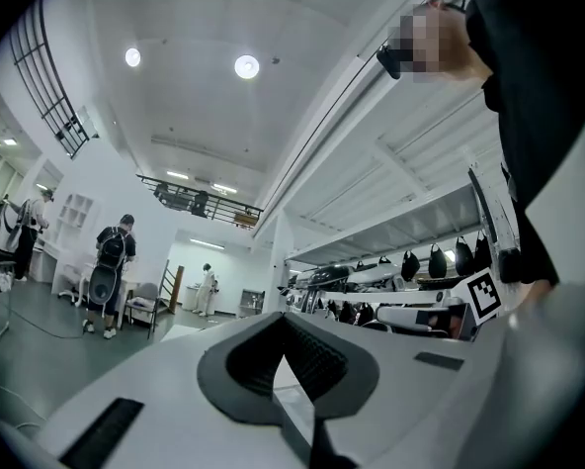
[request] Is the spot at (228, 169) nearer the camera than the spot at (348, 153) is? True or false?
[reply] False.
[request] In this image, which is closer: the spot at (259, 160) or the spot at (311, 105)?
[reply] The spot at (311, 105) is nearer.
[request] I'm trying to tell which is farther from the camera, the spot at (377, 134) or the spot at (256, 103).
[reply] The spot at (256, 103) is further away.
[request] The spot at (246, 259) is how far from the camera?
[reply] 5.44m.
